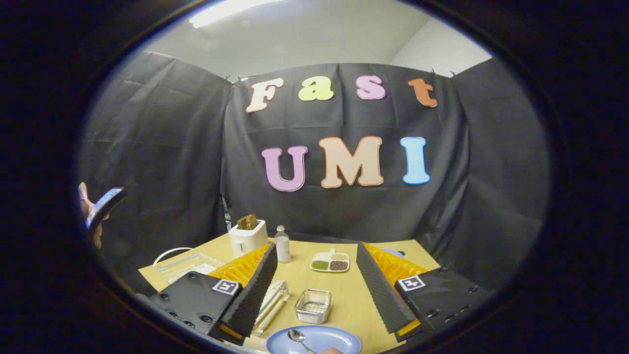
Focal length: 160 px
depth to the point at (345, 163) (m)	0.877
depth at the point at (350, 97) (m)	0.863
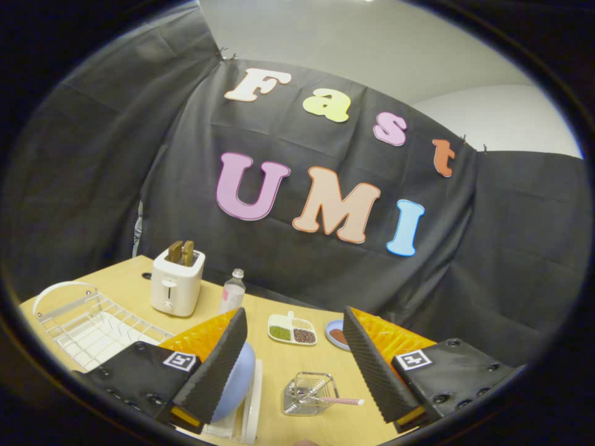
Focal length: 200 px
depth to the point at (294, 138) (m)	0.848
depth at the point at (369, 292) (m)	0.850
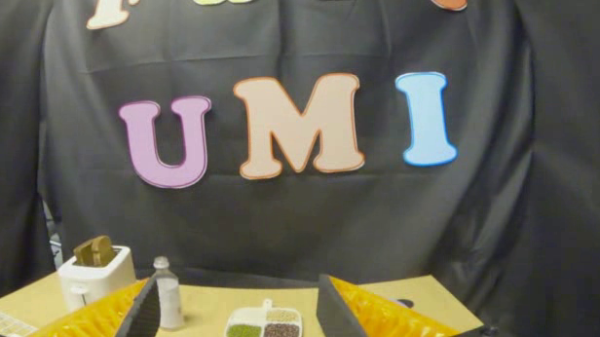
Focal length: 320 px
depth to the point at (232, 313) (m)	0.645
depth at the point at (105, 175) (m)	0.891
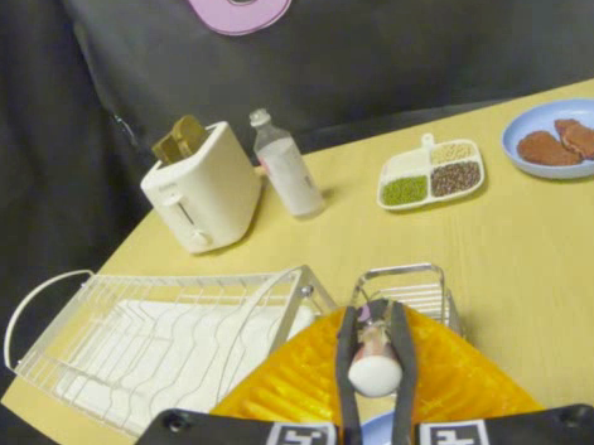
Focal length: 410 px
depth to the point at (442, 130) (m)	0.659
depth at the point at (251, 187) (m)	0.737
